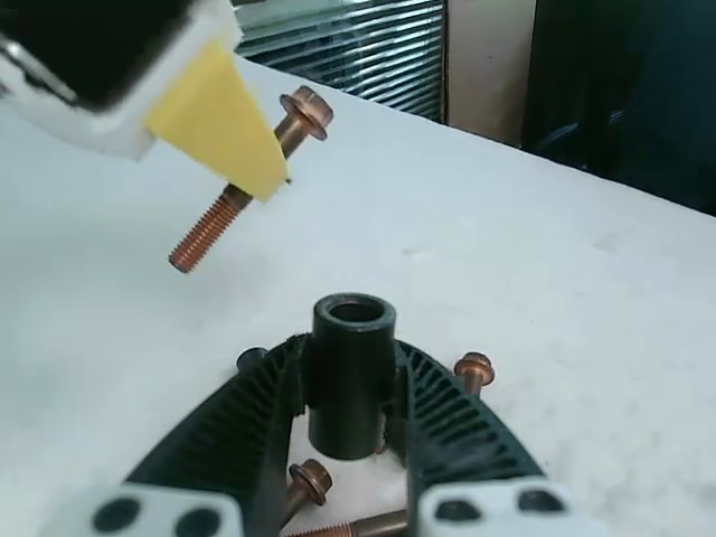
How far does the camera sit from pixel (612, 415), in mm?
252
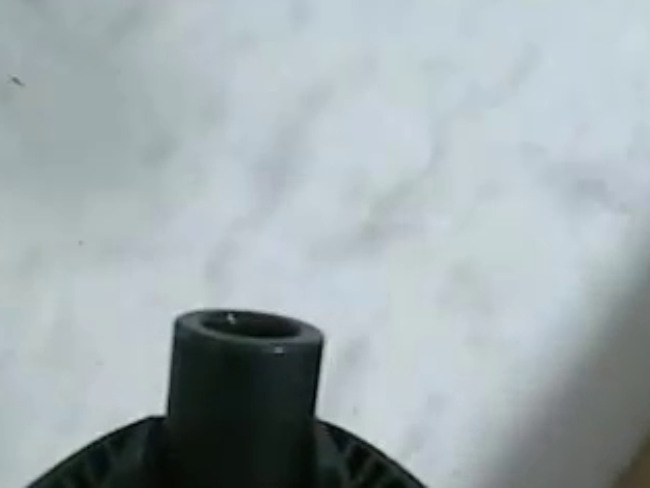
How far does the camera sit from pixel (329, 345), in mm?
189
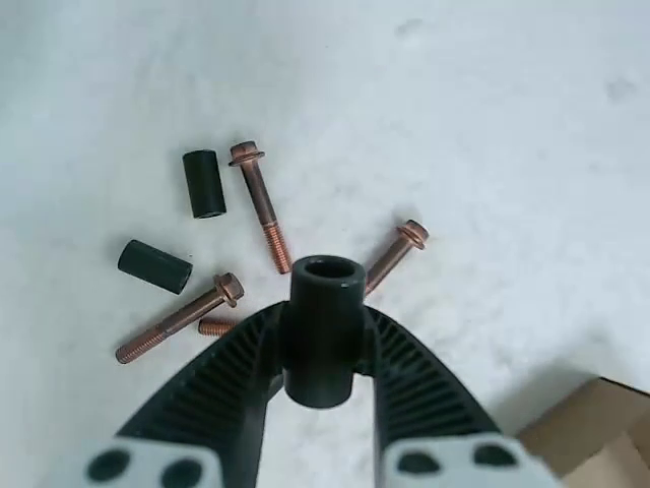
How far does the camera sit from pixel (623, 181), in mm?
294
